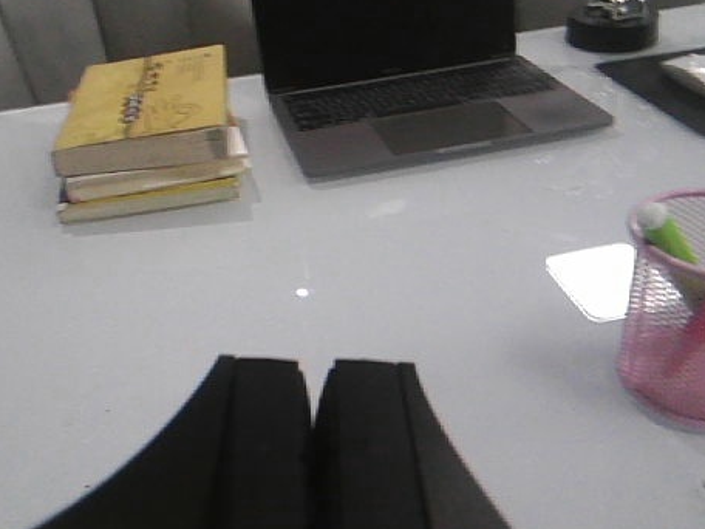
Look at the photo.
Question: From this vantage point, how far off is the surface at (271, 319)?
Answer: Around 514 mm.

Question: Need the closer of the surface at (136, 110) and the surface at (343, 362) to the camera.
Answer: The surface at (343, 362).

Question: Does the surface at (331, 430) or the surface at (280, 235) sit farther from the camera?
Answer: The surface at (280, 235).

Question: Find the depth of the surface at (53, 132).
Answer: Around 804 mm.

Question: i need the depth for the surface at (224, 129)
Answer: Around 626 mm.

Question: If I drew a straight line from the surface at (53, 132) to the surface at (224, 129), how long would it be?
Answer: Around 282 mm.

